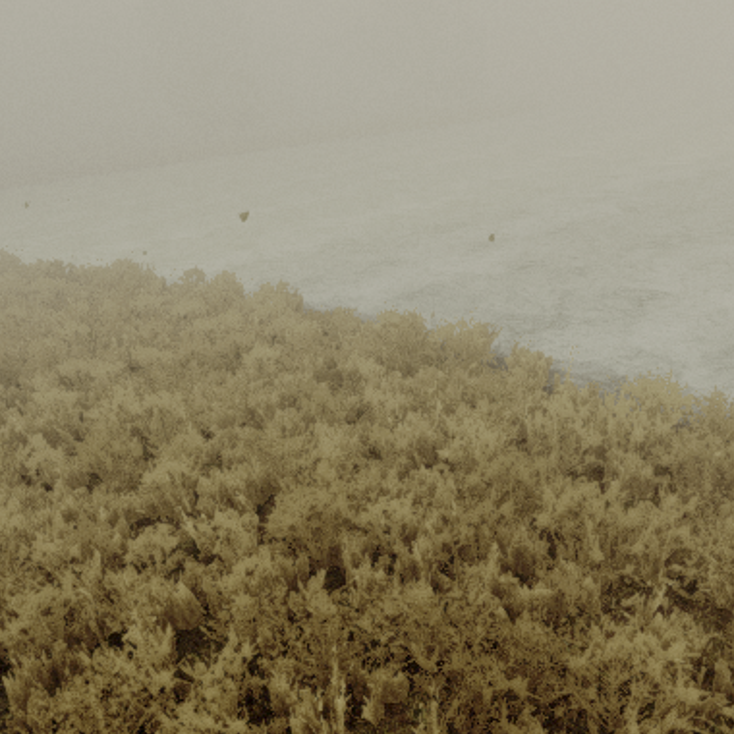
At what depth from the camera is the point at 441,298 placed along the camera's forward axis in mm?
10763

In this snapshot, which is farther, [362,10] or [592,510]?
[362,10]

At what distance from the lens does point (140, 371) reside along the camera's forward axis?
804 centimetres

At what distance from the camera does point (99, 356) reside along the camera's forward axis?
8.53 metres

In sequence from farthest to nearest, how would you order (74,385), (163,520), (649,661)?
(74,385) → (163,520) → (649,661)

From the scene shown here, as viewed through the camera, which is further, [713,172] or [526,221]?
[713,172]

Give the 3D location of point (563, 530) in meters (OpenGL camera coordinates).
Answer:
(1.31, -1.11, -4.30)

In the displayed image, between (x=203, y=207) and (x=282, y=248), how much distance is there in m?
12.9

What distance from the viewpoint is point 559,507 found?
4.23m

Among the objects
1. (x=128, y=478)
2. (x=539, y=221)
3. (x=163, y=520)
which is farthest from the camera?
(x=539, y=221)

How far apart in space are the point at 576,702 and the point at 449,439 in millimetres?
2558

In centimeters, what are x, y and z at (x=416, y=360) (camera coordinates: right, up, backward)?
(56, 8, -758)

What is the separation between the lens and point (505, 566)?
4.39 metres

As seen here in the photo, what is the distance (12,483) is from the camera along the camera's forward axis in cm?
591

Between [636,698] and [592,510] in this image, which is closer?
[636,698]

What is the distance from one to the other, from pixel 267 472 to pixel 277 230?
14.5 meters

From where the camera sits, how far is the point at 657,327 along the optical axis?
880 cm

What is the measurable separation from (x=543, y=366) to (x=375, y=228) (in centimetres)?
1085

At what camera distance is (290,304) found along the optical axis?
9842 mm
